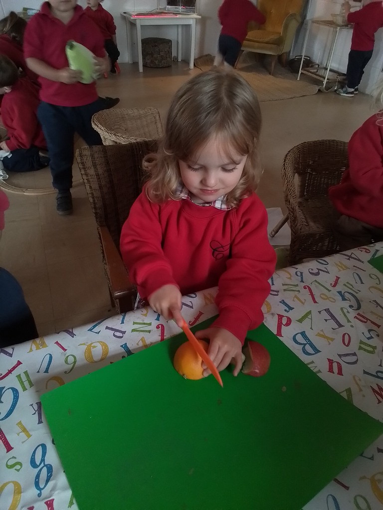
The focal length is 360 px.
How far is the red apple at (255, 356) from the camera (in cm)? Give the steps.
Opposite edges: (255, 341), (255, 377)
True size ≈ 6.0 cm
Size in the image = 377 − 341 = 36 px
Distance = focal length × true size ÷ size in the image = 360 × 6.0 ÷ 36 = 60.0 cm
